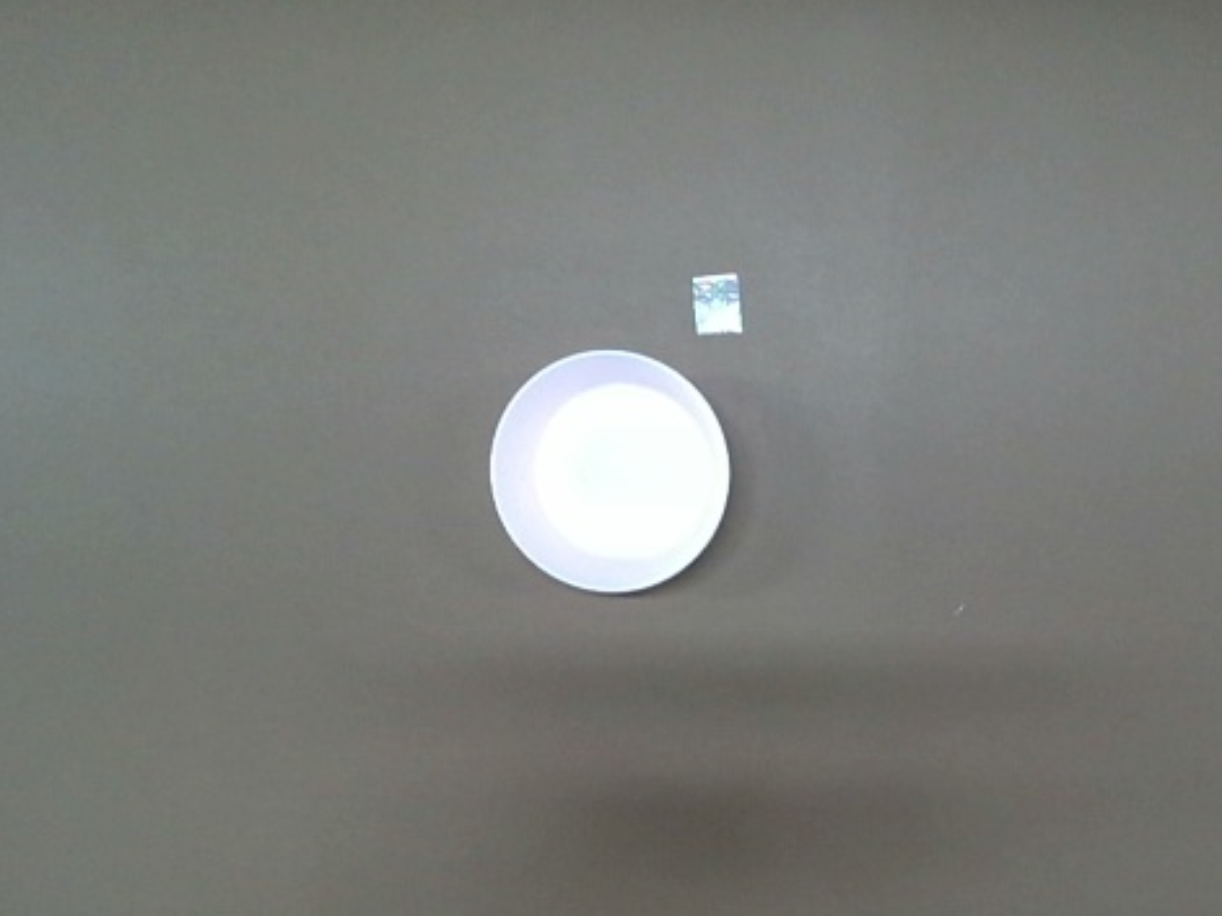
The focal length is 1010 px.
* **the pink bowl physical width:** 0.124 m.
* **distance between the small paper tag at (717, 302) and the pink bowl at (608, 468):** 0.105 m.
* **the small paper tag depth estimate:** 0.528 m.
